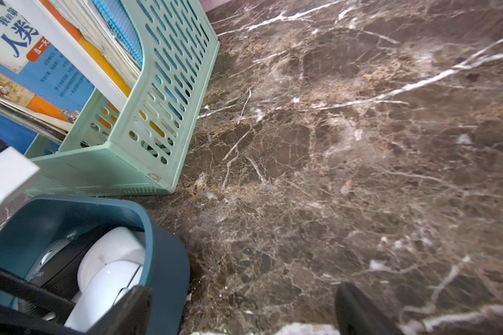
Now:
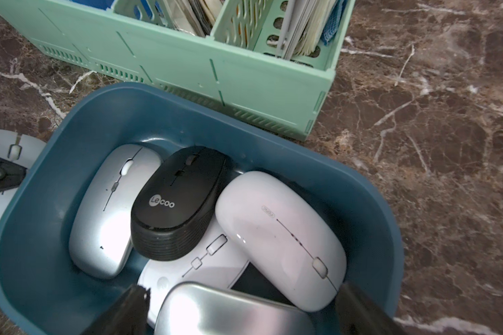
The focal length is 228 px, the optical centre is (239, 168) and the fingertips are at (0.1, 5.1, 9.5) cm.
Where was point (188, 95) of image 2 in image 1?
[94, 190]
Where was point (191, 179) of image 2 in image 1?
[64, 252]
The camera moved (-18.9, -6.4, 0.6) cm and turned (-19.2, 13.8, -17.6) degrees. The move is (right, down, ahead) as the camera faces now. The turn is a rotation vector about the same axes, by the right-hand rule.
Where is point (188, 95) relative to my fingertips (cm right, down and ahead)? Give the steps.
Match in image 1: (94, 190)
Lens distortion: small
Corrected for the turn = (94, 190) rotated by (19.2, -13.8, 17.6) degrees = (1, 39)
Disparity in x = 1 − 188 = -187 px
Pixels from centre = 1 − 239 = -238 px
Depth = (focal length × move right − pixels from centre × move ahead) ÷ disparity = (228 × (-18.9) − (-238) × 0.6) ÷ (-187) = (-4309.2 − (-142.8)) ÷ (-187) = -4166.4 ÷ (-187) = 22.3 cm
Right of the camera ≈ -5.0 cm
Down from the camera ≈ -6.7 cm
From the fingertips = (right, down, depth) − fingertips = (-5.0, -6.7, 22.3) − (0.1, 5.1, 9.5) = (-5.1, -11.8, 12.8) cm
Is that point where the fingertips would close? no
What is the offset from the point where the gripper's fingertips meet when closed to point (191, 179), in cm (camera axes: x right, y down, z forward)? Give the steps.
Match in image 1: (64, 252)
Lens distortion: small
Corrected for the turn = (64, 252) rotated by (19.2, -13.8, 17.6) degrees = (-48, 106)
Disparity in x = -48 − 191 = -239 px
Pixels from centre = -48 − 239 = -287 px
Depth = (focal length × move right − pixels from centre × move ahead) ÷ disparity = (228 × (-18.9) − (-287) × 0.6) ÷ (-239) = (-4309.2 − (-172.2)) ÷ (-239) = -4137 ÷ (-239) = 17.3 cm
Right of the camera = (x − centre x) × depth ÷ focal length = (191 − 239) × 17.3 ÷ 228 = -3.6 cm
Down from the camera = (y − centre y) × depth ÷ focal length = (179 − 168) × 17.3 ÷ 228 = 0.8 cm
From the fingertips = (right, down, depth) − fingertips = (-3.6, 0.8, 17.3) − (0.1, 5.1, 9.5) = (-3.7, -4.3, 7.8) cm
Is that point where the fingertips would close? no
